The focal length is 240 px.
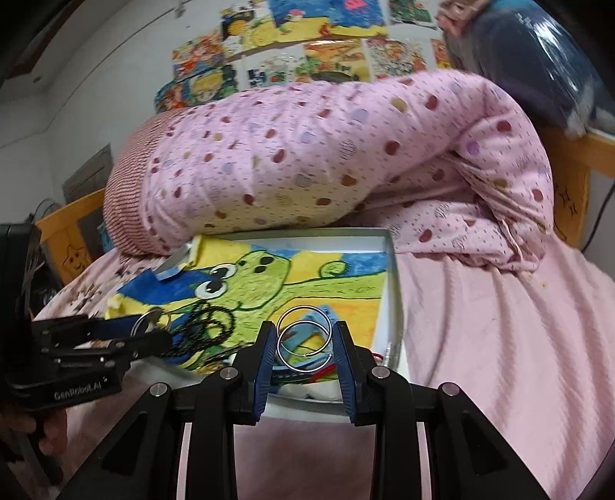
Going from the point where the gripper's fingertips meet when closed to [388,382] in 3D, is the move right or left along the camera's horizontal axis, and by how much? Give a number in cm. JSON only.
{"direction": "right", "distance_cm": 2.7}

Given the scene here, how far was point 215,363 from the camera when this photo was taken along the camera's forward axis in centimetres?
20.5

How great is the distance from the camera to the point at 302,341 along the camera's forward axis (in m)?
0.21

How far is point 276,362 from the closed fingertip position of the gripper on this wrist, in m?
0.06

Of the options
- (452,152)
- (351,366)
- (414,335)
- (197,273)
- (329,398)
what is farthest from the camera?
(197,273)

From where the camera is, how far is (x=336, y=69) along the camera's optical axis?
28.66 inches

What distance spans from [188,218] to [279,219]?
6.06 inches

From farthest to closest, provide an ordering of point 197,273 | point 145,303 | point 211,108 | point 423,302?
point 211,108, point 197,273, point 145,303, point 423,302

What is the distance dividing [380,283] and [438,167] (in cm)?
19.2

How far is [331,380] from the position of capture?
0.441ft

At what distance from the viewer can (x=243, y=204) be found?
0.31m

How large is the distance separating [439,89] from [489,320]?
251 mm

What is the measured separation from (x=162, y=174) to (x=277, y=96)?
24.8cm

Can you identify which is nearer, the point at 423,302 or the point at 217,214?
the point at 423,302

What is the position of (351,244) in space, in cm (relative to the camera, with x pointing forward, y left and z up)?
(33.3, -6.9, 3.4)

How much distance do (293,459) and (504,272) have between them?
296 millimetres

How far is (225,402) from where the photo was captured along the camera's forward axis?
6.2 centimetres

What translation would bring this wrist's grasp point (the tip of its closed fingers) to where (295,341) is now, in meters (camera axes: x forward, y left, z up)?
(0.071, 0.008, -0.028)

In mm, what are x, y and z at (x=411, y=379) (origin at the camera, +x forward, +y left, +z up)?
(156, -85, -88)

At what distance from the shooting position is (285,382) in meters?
0.14

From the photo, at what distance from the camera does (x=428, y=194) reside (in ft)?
0.98

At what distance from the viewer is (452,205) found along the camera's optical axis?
10.57 inches

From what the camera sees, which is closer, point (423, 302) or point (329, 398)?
point (329, 398)

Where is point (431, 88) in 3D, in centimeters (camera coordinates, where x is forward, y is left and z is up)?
(17.9, -14.4, 20.2)

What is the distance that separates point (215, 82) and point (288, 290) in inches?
43.13

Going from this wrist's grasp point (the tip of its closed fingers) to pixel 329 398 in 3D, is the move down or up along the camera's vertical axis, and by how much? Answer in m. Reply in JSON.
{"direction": "down", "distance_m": 0.044}

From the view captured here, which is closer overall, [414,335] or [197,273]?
[414,335]
